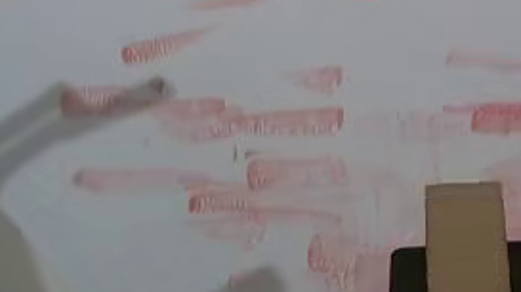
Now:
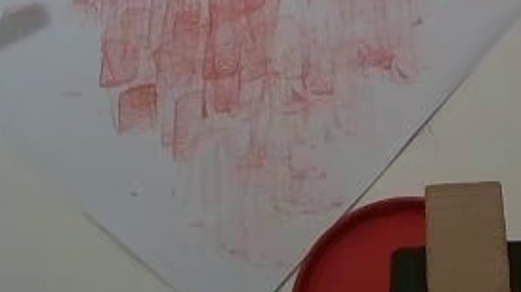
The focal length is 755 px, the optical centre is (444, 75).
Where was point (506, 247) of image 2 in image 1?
on the gripper
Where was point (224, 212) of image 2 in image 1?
out of view
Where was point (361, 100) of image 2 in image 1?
out of view
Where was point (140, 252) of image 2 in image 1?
out of view
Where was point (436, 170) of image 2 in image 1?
out of view
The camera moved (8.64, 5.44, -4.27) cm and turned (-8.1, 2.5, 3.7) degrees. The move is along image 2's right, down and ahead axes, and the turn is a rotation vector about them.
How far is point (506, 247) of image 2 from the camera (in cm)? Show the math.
In image 1: it moves with the camera, so can't triangulate
Depth ~ 15.5 cm
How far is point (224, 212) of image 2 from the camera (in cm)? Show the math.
In image 1: out of view, so can't triangulate
Depth ~ 22.5 cm
